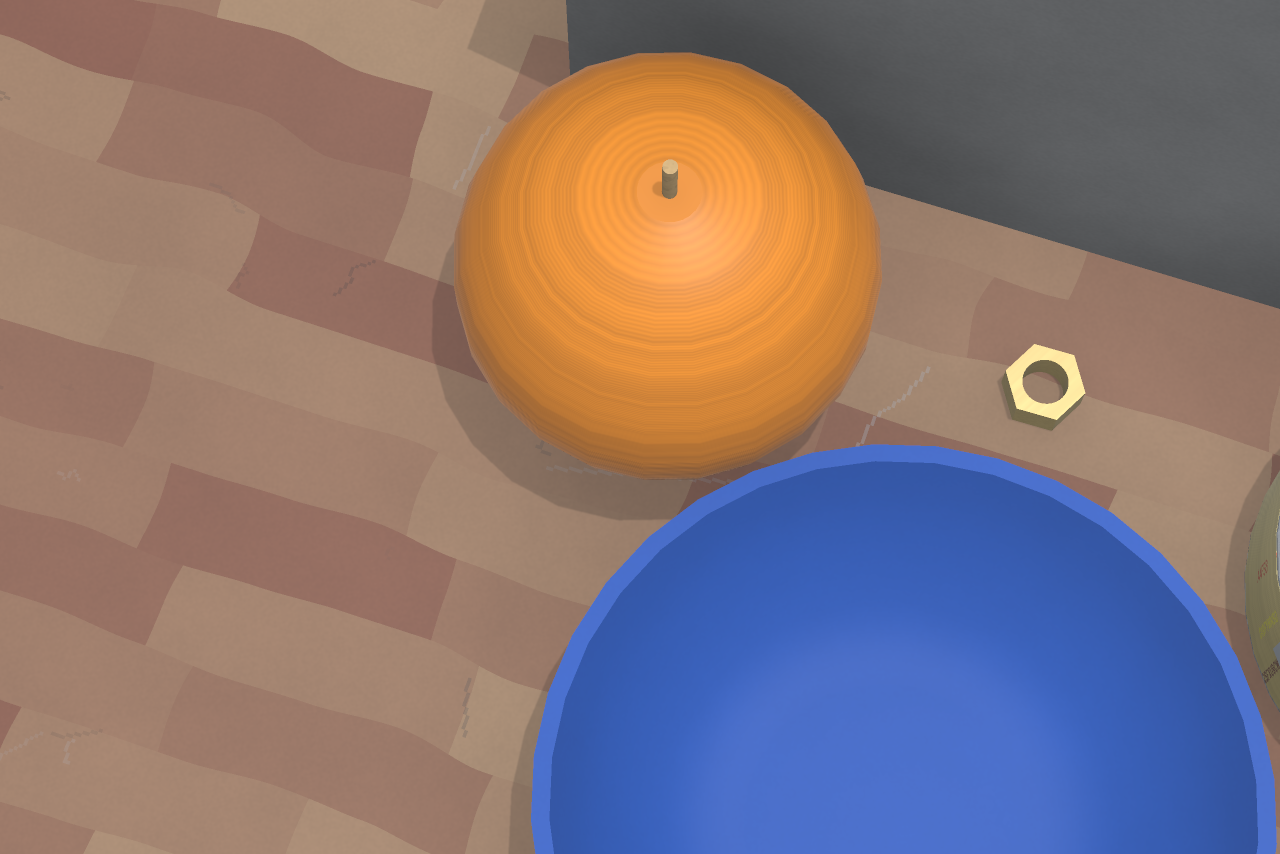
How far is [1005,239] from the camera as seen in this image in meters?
0.519

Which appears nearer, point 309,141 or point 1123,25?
point 1123,25

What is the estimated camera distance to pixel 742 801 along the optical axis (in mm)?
483

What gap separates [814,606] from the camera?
0.489 m

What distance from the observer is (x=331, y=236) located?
1.703 feet

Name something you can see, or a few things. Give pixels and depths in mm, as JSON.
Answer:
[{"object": "nut", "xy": [1051, 366], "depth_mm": 507}]

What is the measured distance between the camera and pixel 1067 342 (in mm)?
513

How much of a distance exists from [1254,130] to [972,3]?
2.02 inches

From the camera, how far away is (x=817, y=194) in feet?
1.498

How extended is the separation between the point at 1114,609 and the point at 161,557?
0.552 ft

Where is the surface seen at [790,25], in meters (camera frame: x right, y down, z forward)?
(0.025, -0.067, 0.470)

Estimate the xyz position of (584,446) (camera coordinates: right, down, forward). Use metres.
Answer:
(-0.009, 0.003, 0.466)

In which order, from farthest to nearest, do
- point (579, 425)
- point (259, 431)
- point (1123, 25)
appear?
point (259, 431)
point (579, 425)
point (1123, 25)

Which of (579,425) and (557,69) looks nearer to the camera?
(579,425)

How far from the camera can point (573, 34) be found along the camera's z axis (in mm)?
501

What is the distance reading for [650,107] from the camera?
456mm

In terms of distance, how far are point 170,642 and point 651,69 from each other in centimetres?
13.3

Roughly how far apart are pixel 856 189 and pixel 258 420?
0.119m
